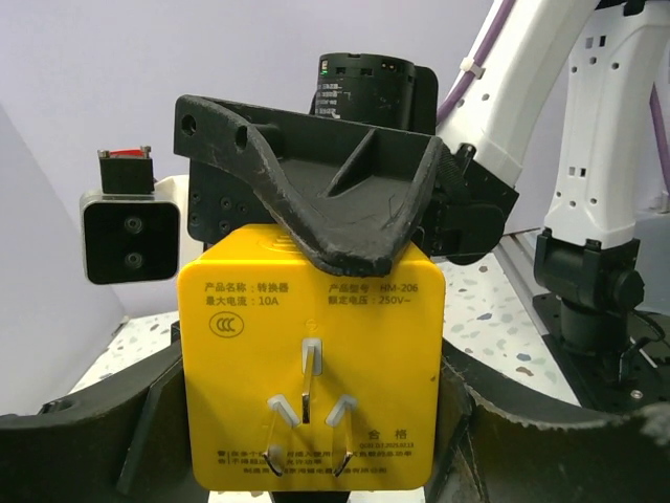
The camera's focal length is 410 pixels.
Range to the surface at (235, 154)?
13.6 centimeters
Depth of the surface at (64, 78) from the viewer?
63.9 centimeters
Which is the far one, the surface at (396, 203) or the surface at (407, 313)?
The surface at (396, 203)
